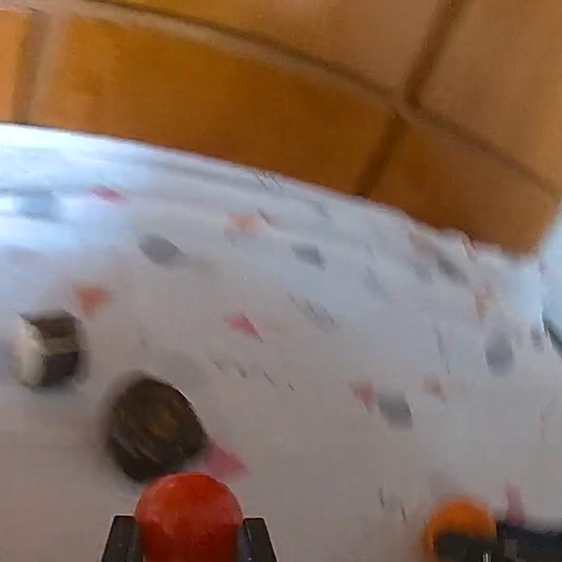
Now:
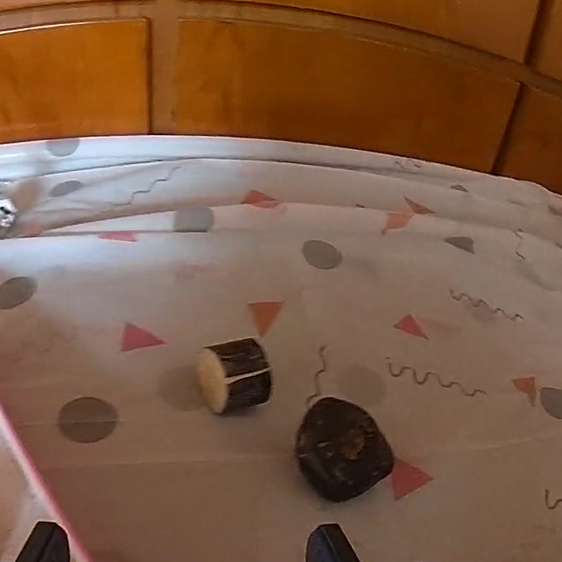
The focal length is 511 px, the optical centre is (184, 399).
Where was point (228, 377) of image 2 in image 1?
[44, 352]
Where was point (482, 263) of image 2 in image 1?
[329, 275]
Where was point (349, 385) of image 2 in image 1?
[169, 371]
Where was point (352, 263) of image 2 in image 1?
[191, 261]
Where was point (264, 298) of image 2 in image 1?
[94, 285]
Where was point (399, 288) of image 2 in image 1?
[237, 289]
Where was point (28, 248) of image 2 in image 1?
out of view
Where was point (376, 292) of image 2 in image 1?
[212, 290]
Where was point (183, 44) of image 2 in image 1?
[65, 39]
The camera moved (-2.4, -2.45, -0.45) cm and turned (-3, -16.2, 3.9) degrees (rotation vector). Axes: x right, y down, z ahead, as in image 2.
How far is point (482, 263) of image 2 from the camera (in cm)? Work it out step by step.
Same point in image 1: (329, 275)
Lens distortion: too large to triangulate
Estimated depth: about 37.3 cm
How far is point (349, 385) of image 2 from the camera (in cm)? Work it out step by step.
Same point in image 1: (169, 371)
Lens distortion: too large to triangulate
Estimated depth: about 28.7 cm
